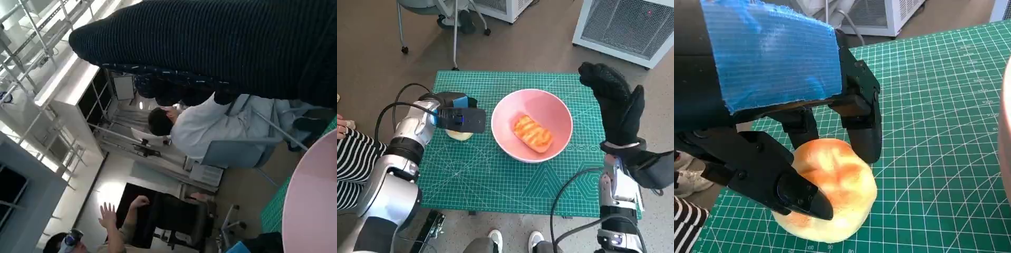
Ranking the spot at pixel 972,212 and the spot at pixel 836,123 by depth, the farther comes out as the spot at pixel 836,123.
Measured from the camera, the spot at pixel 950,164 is sixteen centimetres away.
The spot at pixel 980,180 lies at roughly fifteen centimetres from the camera.
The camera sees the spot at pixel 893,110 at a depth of twenty-one centimetres.
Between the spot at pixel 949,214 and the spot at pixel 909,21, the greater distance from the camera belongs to the spot at pixel 909,21.
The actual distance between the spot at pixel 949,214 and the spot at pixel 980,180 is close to four centimetres.
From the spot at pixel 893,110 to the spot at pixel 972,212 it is eleven centimetres.
